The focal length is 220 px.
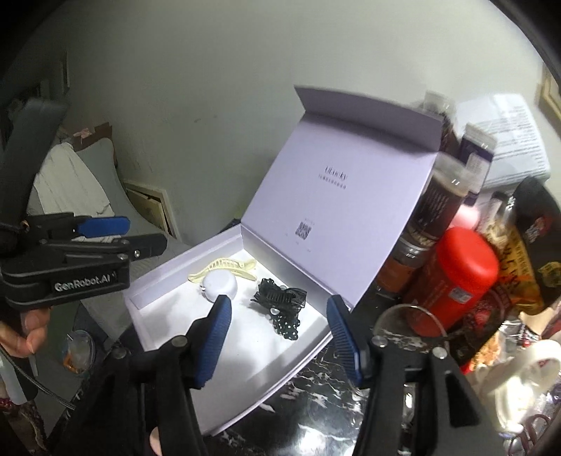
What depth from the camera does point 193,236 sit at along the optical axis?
851mm

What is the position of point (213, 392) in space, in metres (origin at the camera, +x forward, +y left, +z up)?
(0.210, 0.080, -0.184)

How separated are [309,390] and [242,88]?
0.574 meters

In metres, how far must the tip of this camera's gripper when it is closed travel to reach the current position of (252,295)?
0.200

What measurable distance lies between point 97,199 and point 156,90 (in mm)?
460

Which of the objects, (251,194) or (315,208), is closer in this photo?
(315,208)

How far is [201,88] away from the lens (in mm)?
431

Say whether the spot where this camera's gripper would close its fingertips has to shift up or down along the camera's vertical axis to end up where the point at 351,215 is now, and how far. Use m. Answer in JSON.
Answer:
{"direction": "up", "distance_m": 0.071}

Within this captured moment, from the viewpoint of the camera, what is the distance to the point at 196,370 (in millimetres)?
64

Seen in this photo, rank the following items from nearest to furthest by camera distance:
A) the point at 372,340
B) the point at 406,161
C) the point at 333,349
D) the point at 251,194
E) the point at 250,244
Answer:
1. the point at 372,340
2. the point at 406,161
3. the point at 333,349
4. the point at 250,244
5. the point at 251,194

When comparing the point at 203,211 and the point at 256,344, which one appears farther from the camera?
the point at 203,211

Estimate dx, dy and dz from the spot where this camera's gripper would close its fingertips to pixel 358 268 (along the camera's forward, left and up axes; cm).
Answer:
(11.7, -9.5, 0.6)

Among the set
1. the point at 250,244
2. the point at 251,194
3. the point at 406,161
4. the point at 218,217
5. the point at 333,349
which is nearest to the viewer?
the point at 406,161

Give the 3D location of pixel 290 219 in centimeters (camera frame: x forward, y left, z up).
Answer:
(30.6, -1.8, 3.3)

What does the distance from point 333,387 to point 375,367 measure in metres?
0.206

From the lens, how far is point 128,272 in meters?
0.105

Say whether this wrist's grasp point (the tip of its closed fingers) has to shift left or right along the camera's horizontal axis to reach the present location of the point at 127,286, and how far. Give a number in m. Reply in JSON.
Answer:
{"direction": "left", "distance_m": 0.093}

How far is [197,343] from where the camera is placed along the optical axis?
3.03 inches

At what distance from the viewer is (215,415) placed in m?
0.187

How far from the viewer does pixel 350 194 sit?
26.2 centimetres

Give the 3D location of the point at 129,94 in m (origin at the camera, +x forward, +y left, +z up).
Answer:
(0.530, 0.574, 0.573)

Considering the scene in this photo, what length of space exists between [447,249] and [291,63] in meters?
0.423

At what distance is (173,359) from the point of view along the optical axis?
0.211ft

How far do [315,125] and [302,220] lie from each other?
15.9cm

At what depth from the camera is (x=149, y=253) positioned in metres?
0.149

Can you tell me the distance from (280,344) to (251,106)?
0.474 metres

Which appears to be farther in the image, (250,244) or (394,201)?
(250,244)
